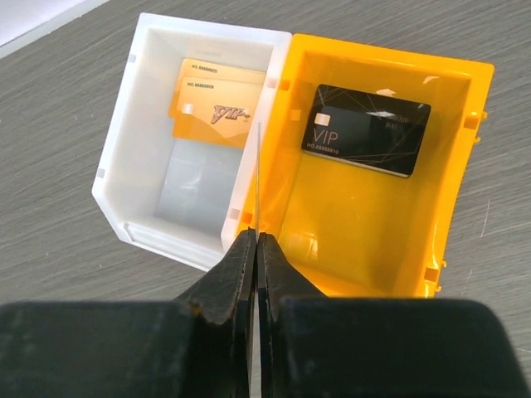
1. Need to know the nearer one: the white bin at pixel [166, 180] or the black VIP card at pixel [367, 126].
The black VIP card.
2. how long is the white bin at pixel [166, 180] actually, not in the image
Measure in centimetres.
About 18.5 centimetres.
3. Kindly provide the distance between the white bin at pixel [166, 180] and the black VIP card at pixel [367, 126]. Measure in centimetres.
About 18.6 centimetres.
